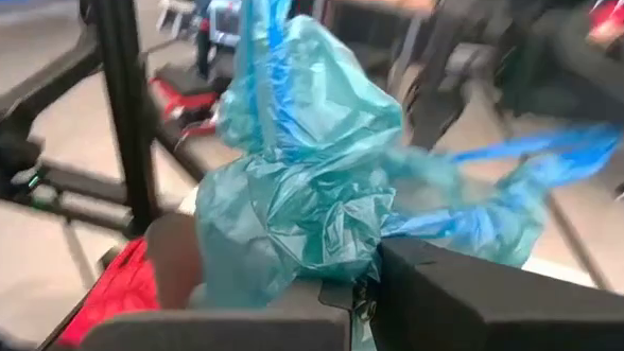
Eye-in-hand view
Q: Find the depth of point 602,207.
A: 2.31 metres.
Q: Which sits in front relative to the camera, point 249,123 or point 608,190?
A: Point 249,123.
Q: What's the distance from my viewpoint to point 610,221?
A: 2.20 metres.
Q: Depth-wise, point 263,109 or point 209,73: which comes first?
A: Point 263,109.
